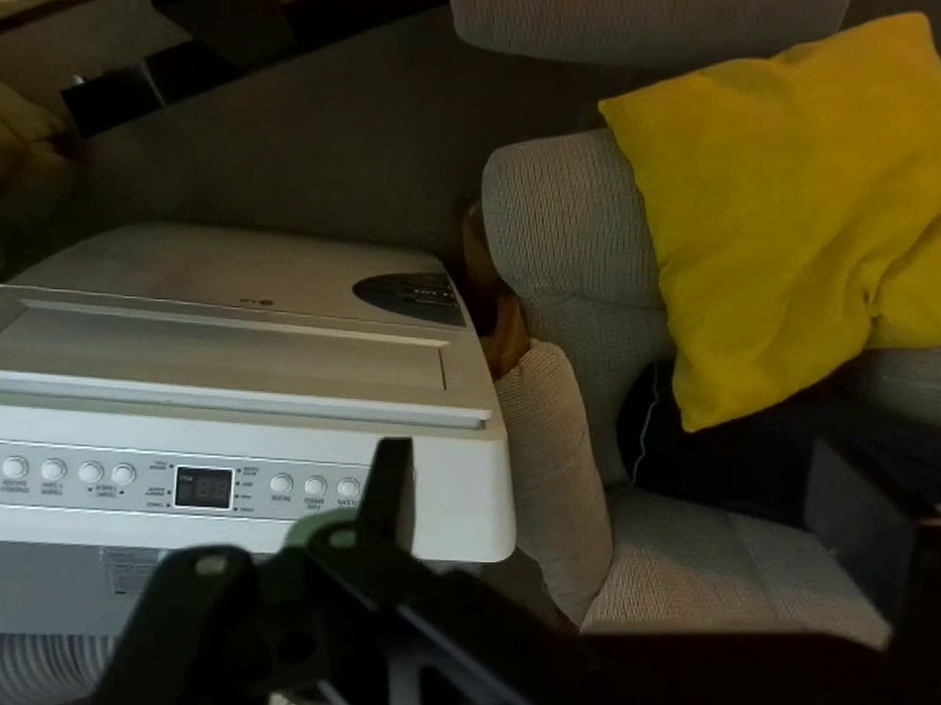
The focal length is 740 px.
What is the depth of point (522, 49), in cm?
98.1
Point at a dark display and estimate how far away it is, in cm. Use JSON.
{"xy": [202, 481], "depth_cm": 56.0}
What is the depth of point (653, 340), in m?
0.996
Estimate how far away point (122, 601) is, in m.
0.609
